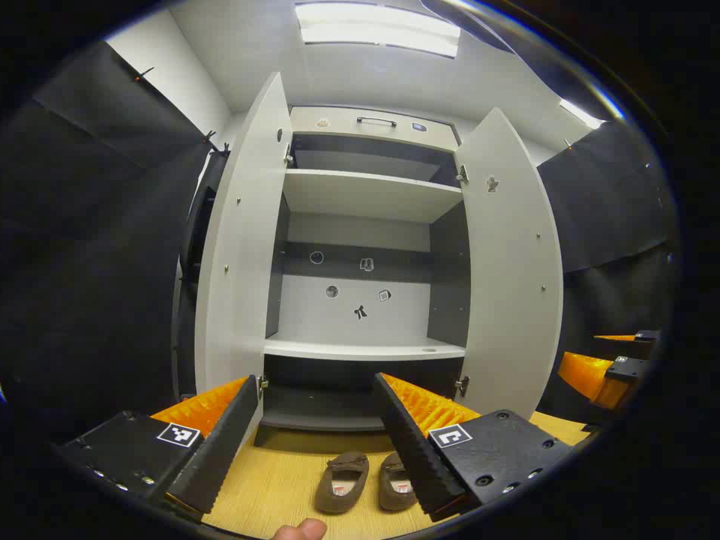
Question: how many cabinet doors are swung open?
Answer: two

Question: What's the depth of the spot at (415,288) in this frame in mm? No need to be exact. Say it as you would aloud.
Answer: Eight hundred eleven millimetres

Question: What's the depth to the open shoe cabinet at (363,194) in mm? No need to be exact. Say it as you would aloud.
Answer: Six hundred thirty-eight millimetres

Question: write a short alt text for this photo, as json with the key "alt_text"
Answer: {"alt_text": "fisheye view from a gripper facing an open white and grey cabinet, with a pair of slip-ons on the floor in front"}

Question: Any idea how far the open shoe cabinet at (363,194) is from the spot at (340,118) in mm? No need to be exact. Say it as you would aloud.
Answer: Two hundred ninety-four millimetres

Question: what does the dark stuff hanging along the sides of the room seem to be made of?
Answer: black fabric

